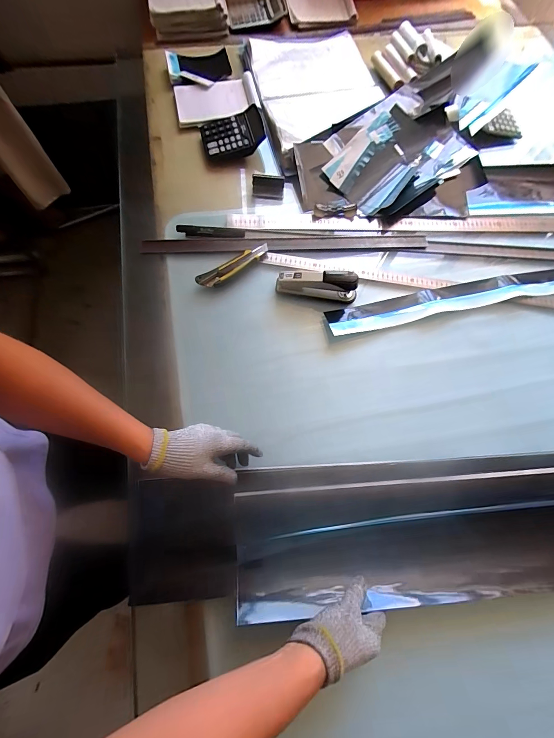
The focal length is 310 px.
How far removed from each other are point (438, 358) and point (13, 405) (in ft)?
2.14

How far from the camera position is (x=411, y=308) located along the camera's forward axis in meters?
0.60

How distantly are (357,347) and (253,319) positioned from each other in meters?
0.20

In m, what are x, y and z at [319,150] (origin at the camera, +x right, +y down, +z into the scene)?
(0.093, -0.488, 0.699)

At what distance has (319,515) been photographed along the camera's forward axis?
18.18 inches

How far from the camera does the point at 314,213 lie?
66.4 centimetres

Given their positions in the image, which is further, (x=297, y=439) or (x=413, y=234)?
(x=413, y=234)

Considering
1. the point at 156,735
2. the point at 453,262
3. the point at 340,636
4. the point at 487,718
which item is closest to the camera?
the point at 156,735

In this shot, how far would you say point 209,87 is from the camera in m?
0.74

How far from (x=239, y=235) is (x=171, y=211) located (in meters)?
0.20

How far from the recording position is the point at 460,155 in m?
0.72

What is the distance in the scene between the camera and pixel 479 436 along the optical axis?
541mm

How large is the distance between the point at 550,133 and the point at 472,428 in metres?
1.06

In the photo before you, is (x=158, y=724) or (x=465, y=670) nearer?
(x=158, y=724)

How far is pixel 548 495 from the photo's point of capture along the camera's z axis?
1.595ft

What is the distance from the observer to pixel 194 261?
0.61m

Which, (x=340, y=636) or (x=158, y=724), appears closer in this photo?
(x=158, y=724)

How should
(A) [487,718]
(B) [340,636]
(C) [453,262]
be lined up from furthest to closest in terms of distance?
(C) [453,262] → (A) [487,718] → (B) [340,636]

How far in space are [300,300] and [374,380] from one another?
8.16 inches

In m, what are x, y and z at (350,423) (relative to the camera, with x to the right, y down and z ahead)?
(0.126, 0.095, 0.543)

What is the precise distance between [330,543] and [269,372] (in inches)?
11.29

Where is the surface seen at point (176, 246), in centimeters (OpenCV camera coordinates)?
(-20.2, -24.4, 61.5)

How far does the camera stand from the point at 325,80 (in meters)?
0.89
